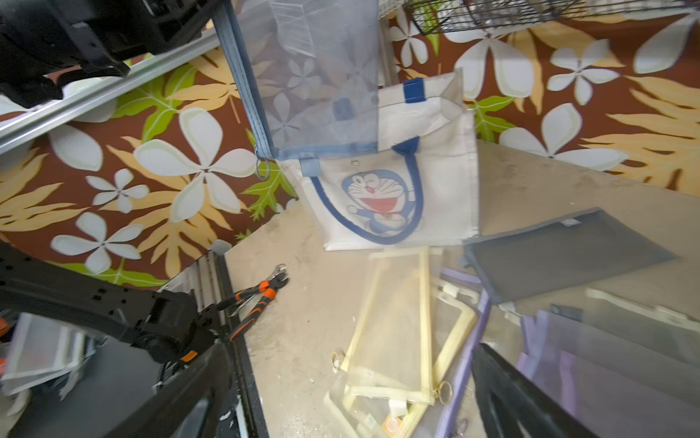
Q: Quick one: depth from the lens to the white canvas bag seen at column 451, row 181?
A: approximately 37.5 centimeters
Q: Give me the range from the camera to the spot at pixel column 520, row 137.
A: approximately 56.8 centimeters
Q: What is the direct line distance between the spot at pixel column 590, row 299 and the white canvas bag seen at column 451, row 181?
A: approximately 22.0 centimeters
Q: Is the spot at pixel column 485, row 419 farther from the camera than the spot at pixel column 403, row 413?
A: no
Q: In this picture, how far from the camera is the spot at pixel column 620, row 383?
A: approximately 23.9 centimeters
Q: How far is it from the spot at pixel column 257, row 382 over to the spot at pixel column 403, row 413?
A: approximately 24.6 centimeters
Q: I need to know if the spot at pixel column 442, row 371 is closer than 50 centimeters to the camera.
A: yes
